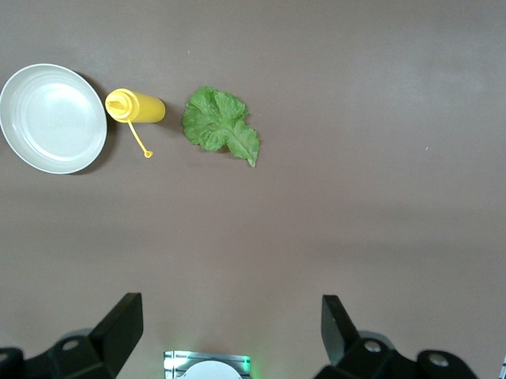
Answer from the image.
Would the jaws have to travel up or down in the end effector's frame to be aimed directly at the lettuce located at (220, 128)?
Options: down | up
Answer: up
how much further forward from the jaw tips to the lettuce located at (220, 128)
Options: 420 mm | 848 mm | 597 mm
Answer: 420 mm
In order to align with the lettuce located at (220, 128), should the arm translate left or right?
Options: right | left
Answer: left
